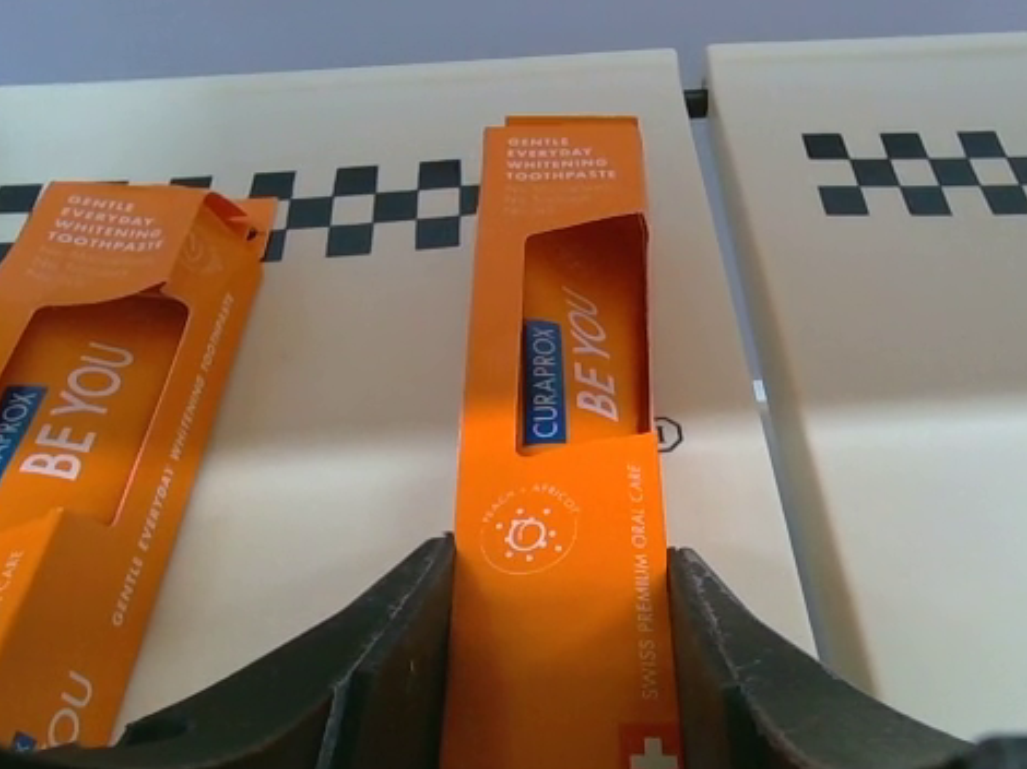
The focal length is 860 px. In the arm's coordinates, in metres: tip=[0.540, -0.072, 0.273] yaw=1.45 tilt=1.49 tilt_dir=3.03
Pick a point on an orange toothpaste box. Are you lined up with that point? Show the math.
Orange toothpaste box: at (55, 433)
Going straight down, the gripper lands at: (563, 564)
Gap right in the picture ≈ -0.100 m
Gap up in the picture ≈ 0.028 m
Picture right, in the arm's axes = (cos(yaw), sin(yaw)) = (cos(1.45), sin(1.45)) = (0.121, 0.993)
Picture up, in the arm's axes = (-sin(yaw), cos(yaw)) = (-0.993, 0.121)
Move = gap right × picture right + gap up × picture up = -0.100 × (0.121, 0.993) + 0.028 × (-0.993, 0.121) = (-0.040, -0.096) m
Goal = tip + move = (0.540, -0.072) + (-0.040, -0.096) = (0.500, -0.168) m
Distance to move = √((-0.040)² + (-0.096)²) = 0.104 m
Lined up (within 0.02 m)? 0.104 ≥ 0.02, so no
